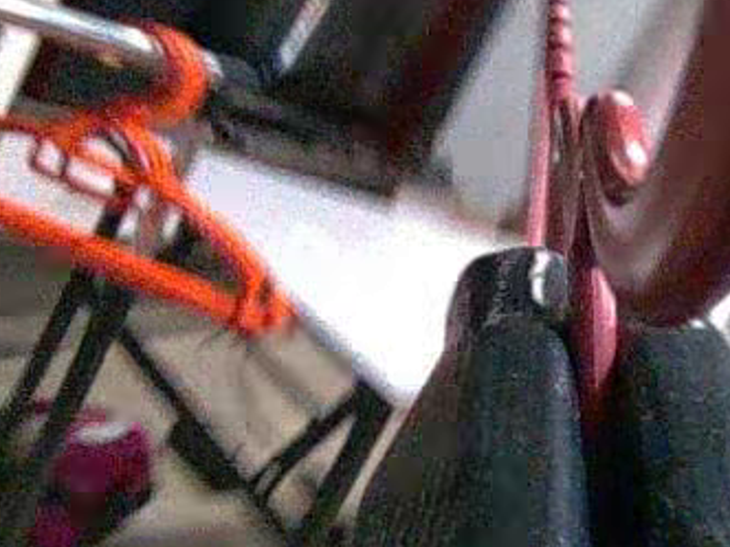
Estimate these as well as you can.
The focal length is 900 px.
How far back from the lens is the surface at [647, 348]? Tell me briefly. Roughly 7.0 cm.
Estimate the true distance between the surface at [724, 464] and the surface at [629, 512]. Tell me briefly. Approximately 0.7 cm.
I'm trying to tell which is farther from the camera, the surface at [643, 431] or the surface at [469, 282]. Tell me briefly. My answer is the surface at [469, 282].
Estimate the distance from the camera to the surface at [550, 376]. Tell me briefly. I'd say 6.7 cm.
What distance is the surface at [724, 464] from the camera at? Tell me briefly. Roughly 6.0 cm.
how far the surface at [550, 376] from the surface at [643, 431]
Tell me briefly. Roughly 0.8 cm in a straight line.
Depth of the surface at [629, 512] from the viewer? Tell me briefly. The depth is 6.1 cm.
